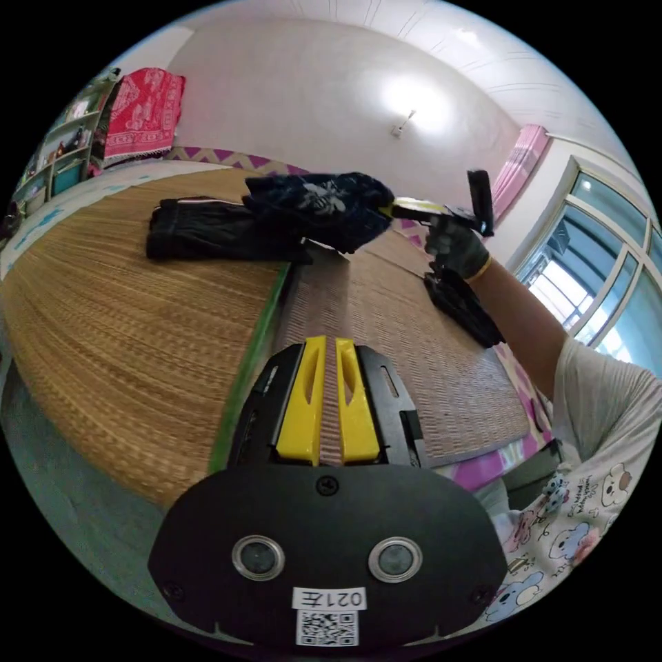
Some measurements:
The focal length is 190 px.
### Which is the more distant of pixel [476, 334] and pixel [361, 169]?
pixel [361, 169]

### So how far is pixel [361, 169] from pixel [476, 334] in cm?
227.8

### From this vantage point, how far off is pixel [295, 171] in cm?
184.2

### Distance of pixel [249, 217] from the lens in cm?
52.8

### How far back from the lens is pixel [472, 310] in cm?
80.0

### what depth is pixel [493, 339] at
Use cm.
79.9

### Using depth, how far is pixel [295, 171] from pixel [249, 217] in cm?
211.2

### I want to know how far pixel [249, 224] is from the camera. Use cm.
50.5

